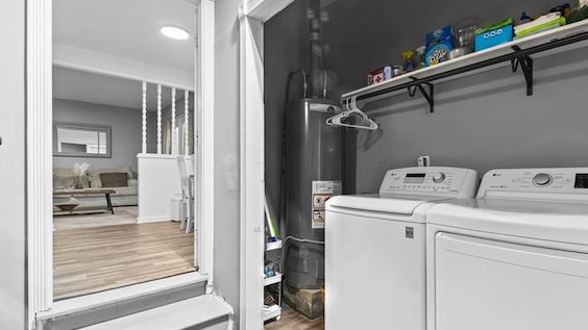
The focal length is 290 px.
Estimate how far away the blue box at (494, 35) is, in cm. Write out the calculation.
Opposite edges: (473, 42), (513, 28)
Real size ≈ 20.2 cm
Size in the image = √((513 − 473)² + (42 − 28)²) = 42 px
Depth = focal length × real size / size in the image = 290 × 20.2 / 42 = 139.5 cm
